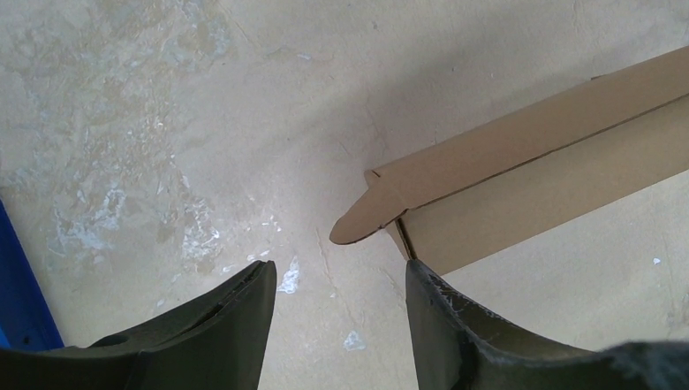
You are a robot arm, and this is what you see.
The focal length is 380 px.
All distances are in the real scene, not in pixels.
- range the spot at (569, 165) to the spot at (467, 209): 56 mm
- the spot at (467, 209) or the spot at (355, 331) in front: The spot at (467, 209)
- shallower of the spot at (463, 279) and the spot at (569, 165): The spot at (569, 165)
- the spot at (374, 277) depth value: 286 mm
- the spot at (356, 381) distance from viewpoint: 297 mm
